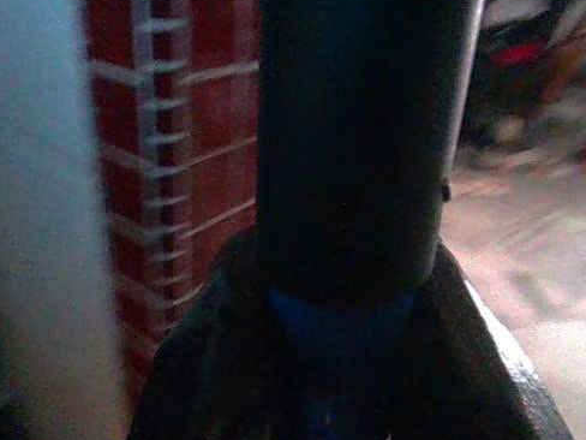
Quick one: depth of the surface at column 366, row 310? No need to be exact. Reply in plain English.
I'd say 63 mm.

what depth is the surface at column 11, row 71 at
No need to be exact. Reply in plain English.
The surface at column 11, row 71 sits about 320 mm away.

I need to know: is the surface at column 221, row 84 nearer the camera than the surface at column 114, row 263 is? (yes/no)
Yes

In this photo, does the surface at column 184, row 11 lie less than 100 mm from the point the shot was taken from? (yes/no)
No

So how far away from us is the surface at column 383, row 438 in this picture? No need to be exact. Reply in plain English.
The depth is 78 mm.

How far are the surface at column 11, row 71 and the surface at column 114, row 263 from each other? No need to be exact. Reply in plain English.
Just about 146 mm.

